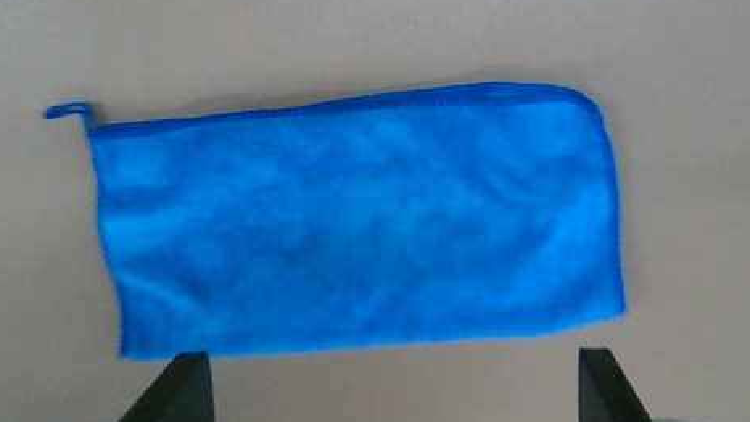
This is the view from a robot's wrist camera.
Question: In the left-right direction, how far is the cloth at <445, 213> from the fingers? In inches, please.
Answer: My estimate is 0.7 inches right.

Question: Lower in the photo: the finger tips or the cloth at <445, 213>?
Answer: In the photo, the finger tips appear lower than the cloth at <445, 213>.

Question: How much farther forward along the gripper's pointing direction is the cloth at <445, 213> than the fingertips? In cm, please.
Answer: 19.2 centimetres in the pointing direction.

